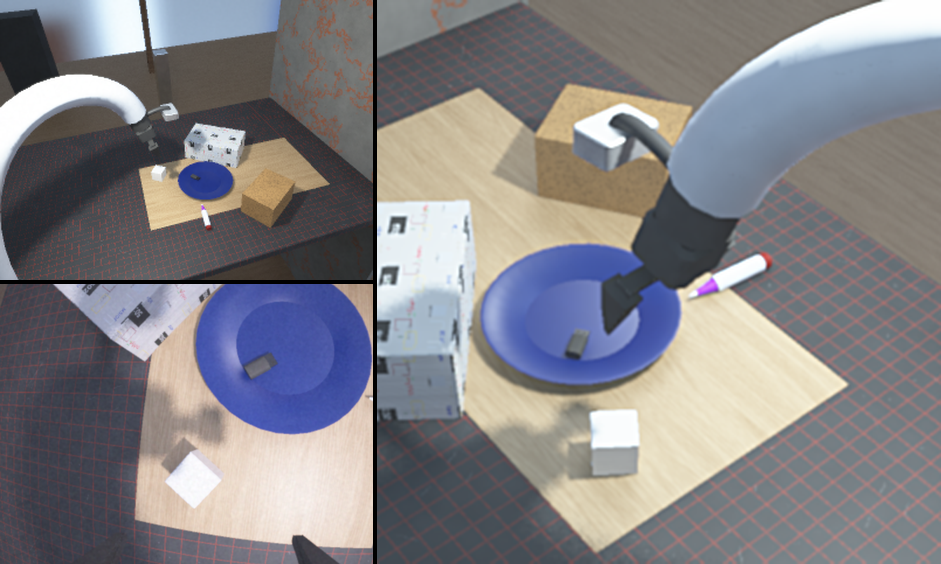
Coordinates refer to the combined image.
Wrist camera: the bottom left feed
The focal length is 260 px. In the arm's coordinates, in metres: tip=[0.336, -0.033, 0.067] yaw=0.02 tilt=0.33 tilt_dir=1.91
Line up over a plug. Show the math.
Plug: at (260, 366)
Spot straight below the gripper: (229, 479)
Gap right in the picture ~ 0.031 m
Gap up in the picture ~ 0.117 m
Picture right, in the arm's axes = (cos(yaw), sin(yaw)) = (cos(0.02), sin(0.02)) = (1.000, 0.020)
Picture up, in the arm's axes = (-sin(yaw), cos(yaw)) = (-0.020, 1.000)
Move = gap right * picture right + gap up * picture up = 0.031 * (1.000, 0.020) + 0.117 * (-0.020, 1.000) = (0.029, 0.118) m
New position = tip + move = (0.336, -0.033) + (0.029, 0.118) = (0.365, 0.085) m
Distance to move = sqrt(0.029**2 + 0.118**2) = 0.122 m
Already lined up (within 0.02 m)? 0.122 >= 0.02, so no
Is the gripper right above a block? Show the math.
Block: at (194, 478)
Spot straight below the gripper: (229, 479)
Gap right in the picture ~ -0.031 m
Gap up in the picture ~ 0.008 m
Picture right, in the arm's axes = (cos(yaw), sin(yaw)) = (cos(0.02), sin(0.02)) = (1.000, 0.020)
Picture up, in the arm's axes = (-sin(yaw), cos(yaw)) = (-0.020, 1.000)
Move = gap right * picture right + gap up * picture up = -0.031 * (1.000, 0.020) + 0.008 * (-0.020, 1.000) = (-0.031, 0.007) m
New position = tip + move = (0.336, -0.033) + (-0.031, 0.007) = (0.305, -0.026) m
Distance to move = sqrt((-0.031)**2 + 0.007**2) = 0.032 m
Lined up (within 0.02 m)? 0.032 >= 0.02, so no
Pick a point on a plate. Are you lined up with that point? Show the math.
Plate: at (299, 344)
Spot straight below the gripper: (229, 479)
Gap right in the picture ~ 0.076 m
Gap up in the picture ~ 0.145 m
Picture right, in the arm's axes = (cos(yaw), sin(yaw)) = (cos(0.02), sin(0.02)) = (1.000, 0.020)
Picture up, in the arm's axes = (-sin(yaw), cos(yaw)) = (-0.020, 1.000)
Move = gap right * picture right + gap up * picture up = 0.076 * (1.000, 0.020) + 0.145 * (-0.020, 1.000) = (0.073, 0.147) m
New position = tip + move = (0.336, -0.033) + (0.073, 0.147) = (0.409, 0.114) m
Distance to move = sqrt(0.073**2 + 0.147**2) = 0.164 m
Lined up (within 0.02 m)? 0.164 >= 0.02, so no
